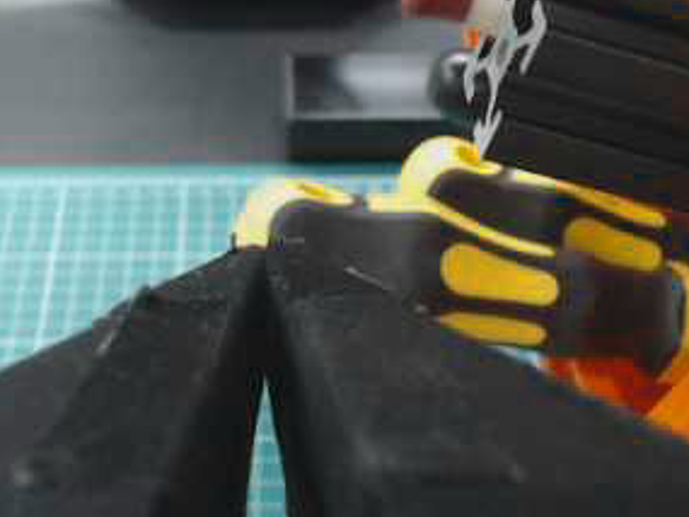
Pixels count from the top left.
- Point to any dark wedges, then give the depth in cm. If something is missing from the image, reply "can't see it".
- (438, 455), 9.3 centimetres
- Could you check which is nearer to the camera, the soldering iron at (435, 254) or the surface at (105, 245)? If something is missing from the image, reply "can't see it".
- can't see it
